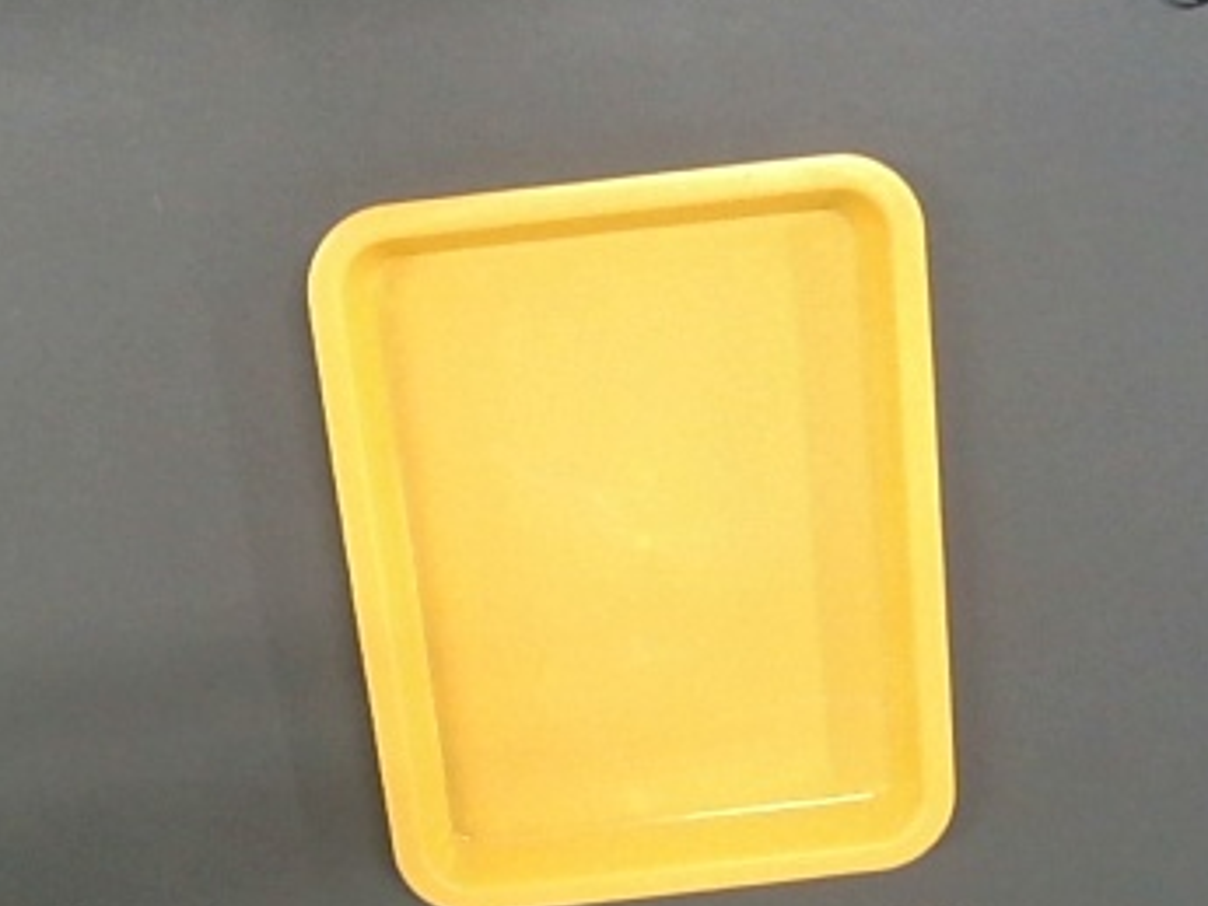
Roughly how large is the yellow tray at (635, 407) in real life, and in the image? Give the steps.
Actual size ≈ 33.6 cm
Edges: (607, 184), (685, 889)
Apparent size = √((685 - 607)² + (889 - 184)²) = 709 px
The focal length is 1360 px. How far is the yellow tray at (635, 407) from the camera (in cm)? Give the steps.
Distance = focal length · actual size / apparent size = 1360 · 33.6 / 709 = 64.5 cm
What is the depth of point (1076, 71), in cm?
59.2
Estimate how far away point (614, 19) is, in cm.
58.7
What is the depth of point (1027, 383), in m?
0.623
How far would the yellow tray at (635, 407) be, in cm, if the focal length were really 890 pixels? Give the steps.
Distance = focal length · actual size / apparent size = 890 · 33.6 / 709 = 42.2 cm
